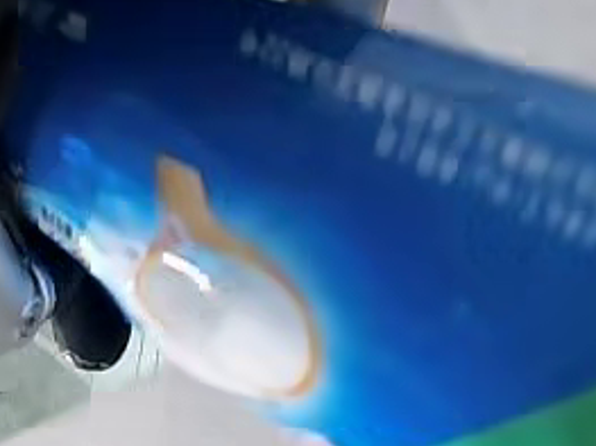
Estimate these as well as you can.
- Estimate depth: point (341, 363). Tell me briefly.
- The depth of point (341, 363) is 4.3 in.
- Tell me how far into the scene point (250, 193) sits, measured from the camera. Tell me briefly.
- From the viewpoint of this photo, point (250, 193) is 4.1 in away.
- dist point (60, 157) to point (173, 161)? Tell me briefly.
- A straight line from point (60, 157) to point (173, 161) would be 0.6 in long.
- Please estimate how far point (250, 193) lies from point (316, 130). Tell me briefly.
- The segment joining point (250, 193) and point (316, 130) has a length of 0.5 in.
